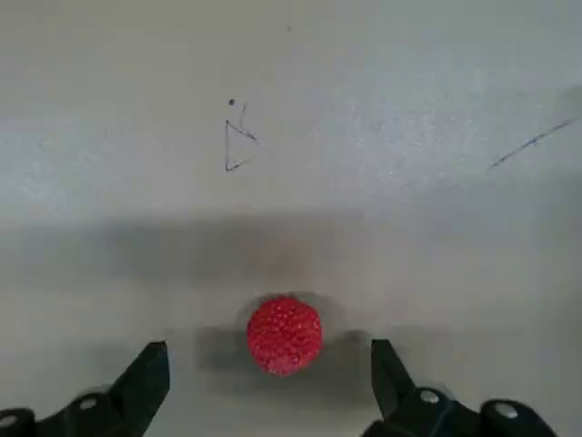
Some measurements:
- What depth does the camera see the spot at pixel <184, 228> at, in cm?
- 15.9 centimetres.
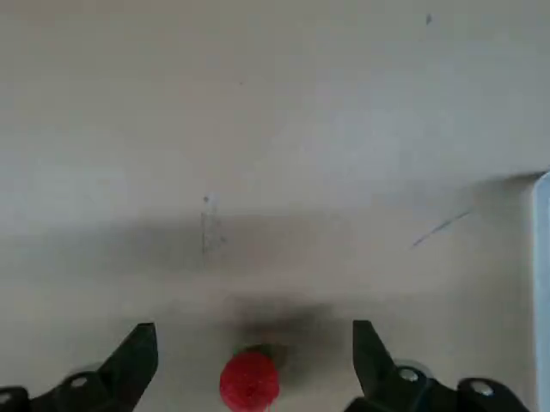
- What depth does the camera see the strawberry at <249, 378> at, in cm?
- 16.6 centimetres.
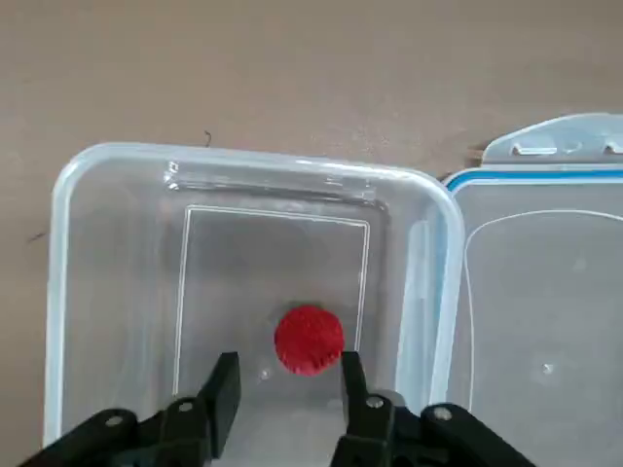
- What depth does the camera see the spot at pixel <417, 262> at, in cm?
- 15.8 centimetres.
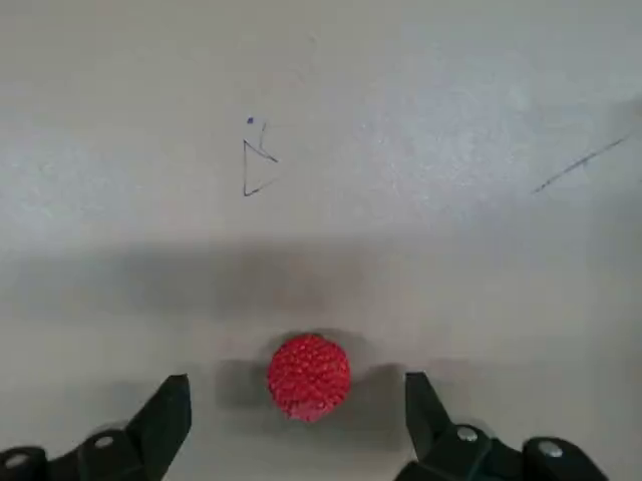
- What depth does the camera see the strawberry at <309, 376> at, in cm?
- 14.2 centimetres.
